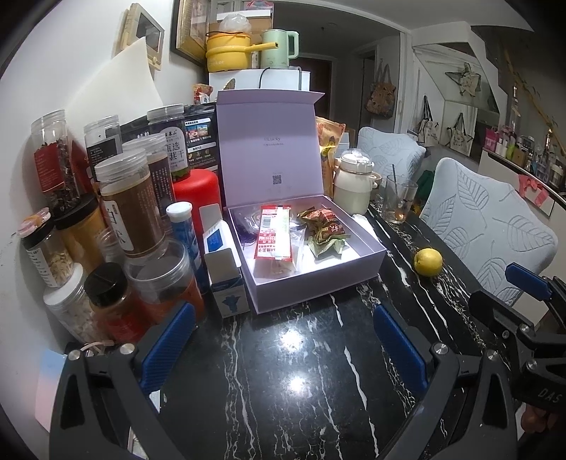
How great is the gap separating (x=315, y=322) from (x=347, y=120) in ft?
11.86

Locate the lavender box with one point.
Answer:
[319,263]

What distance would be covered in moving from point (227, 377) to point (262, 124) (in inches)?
17.69

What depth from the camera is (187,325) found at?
9.9 cm

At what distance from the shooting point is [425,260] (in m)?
0.33

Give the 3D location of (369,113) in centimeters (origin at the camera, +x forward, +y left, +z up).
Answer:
(223.8, -110.6, 158.3)

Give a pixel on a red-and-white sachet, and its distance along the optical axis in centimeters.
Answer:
(274,235), 36.3 centimeters

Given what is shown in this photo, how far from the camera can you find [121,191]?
158 millimetres

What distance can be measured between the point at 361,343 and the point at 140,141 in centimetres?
36.9

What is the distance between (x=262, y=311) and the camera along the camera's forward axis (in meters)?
0.29

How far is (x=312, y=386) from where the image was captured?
8.13 inches

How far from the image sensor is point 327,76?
3047 mm

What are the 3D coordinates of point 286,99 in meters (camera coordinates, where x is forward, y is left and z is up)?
(0.400, -0.009, 0.303)

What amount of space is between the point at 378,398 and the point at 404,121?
218.6 centimetres

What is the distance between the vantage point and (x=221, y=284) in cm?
24.9

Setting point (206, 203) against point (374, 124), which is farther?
point (374, 124)

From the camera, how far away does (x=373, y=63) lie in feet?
6.83

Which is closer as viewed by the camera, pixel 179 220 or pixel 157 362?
pixel 157 362

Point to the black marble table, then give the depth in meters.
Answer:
(283, 389), 0.205 meters
